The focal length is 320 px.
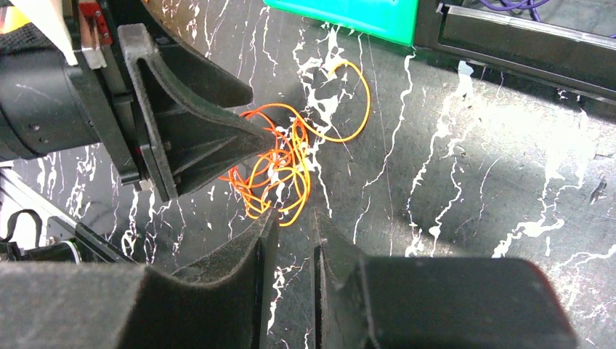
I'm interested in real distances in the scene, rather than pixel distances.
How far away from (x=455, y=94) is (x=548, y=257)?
0.114m

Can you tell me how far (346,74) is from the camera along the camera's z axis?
0.242 meters

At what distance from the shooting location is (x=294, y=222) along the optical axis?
274 millimetres

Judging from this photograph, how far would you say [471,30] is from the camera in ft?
0.534

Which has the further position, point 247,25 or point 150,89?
point 247,25

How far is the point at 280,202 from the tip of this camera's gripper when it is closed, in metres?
0.132

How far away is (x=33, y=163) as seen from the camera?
1.735ft

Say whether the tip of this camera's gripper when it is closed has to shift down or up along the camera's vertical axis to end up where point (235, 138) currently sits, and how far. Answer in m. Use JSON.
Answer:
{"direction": "up", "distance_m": 0.042}

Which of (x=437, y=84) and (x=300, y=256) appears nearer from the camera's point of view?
(x=437, y=84)

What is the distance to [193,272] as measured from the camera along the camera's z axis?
71 mm

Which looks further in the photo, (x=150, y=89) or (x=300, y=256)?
(x=300, y=256)

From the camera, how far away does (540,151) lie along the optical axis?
0.606ft

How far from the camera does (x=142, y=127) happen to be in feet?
0.513

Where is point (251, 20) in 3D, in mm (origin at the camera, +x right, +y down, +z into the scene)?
(-51, -142, 283)

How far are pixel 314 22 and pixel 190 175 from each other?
0.514 feet

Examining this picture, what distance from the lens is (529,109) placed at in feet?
0.610

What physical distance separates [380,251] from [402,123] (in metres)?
0.096

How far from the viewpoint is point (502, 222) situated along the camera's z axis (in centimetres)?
19.6

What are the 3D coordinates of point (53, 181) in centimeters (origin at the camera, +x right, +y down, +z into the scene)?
(-40.9, 0.6, 49.9)

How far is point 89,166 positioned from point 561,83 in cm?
51.9

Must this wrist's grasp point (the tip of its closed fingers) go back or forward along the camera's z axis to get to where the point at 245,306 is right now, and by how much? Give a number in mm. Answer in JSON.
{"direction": "back", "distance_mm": 70}

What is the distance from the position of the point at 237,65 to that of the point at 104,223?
0.303m

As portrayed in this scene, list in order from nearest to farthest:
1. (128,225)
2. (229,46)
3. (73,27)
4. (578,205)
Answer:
(73,27)
(578,205)
(229,46)
(128,225)

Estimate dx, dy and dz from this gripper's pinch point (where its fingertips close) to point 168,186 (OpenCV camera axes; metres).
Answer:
(-0.072, -0.013, 0.030)

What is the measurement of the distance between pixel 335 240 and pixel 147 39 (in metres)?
0.111

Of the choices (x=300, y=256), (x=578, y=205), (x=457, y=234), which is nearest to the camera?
(x=578, y=205)

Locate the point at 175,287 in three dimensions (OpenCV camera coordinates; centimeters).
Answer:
(-1.8, 1.5, 4.2)
